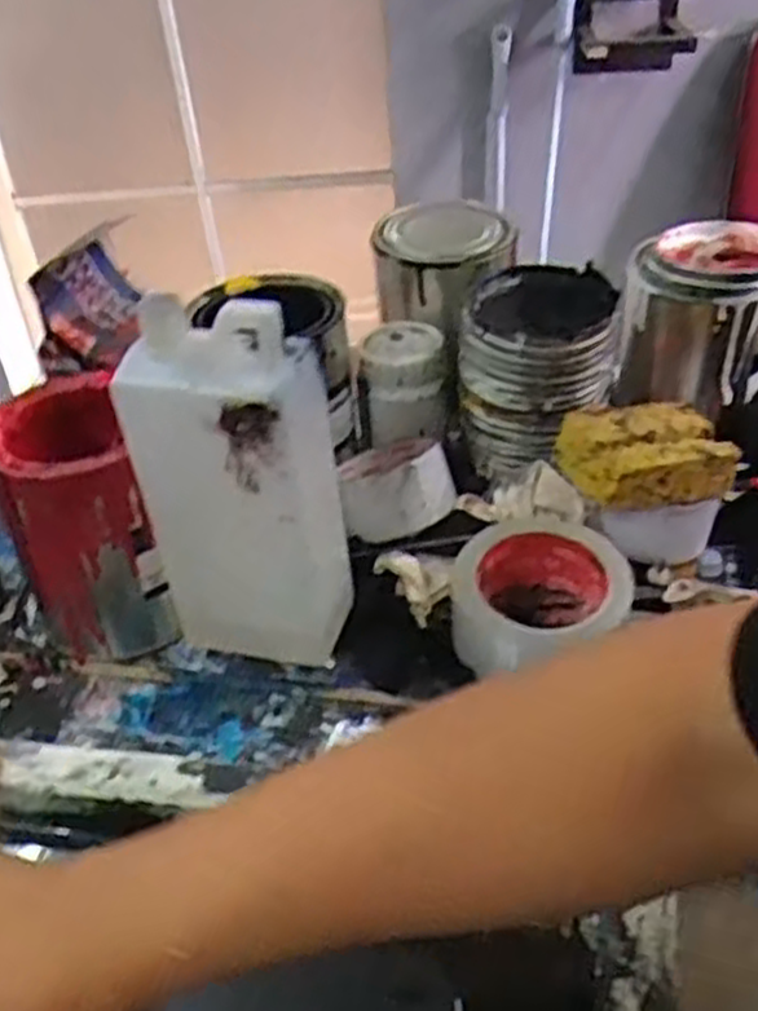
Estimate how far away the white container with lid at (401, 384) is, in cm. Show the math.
Endpoints: (401, 321), (401, 442)
Physical size ≈ 8.9 cm
Apparent size = 442 − 321 = 121 px
Focal length ≈ 980 px
Distance from the camera = focal length × physical size ÷ apparent size = 980 × 8.9 ÷ 121 = 72.1 cm
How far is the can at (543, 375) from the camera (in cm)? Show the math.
Endpoints: (511, 266), (511, 479)
Physical size ≈ 15.1 cm
Apparent size = 479 − 266 = 213 px
Distance from the camera = focal length × physical size ÷ apparent size = 980 × 15.1 ÷ 213 = 69.5 cm
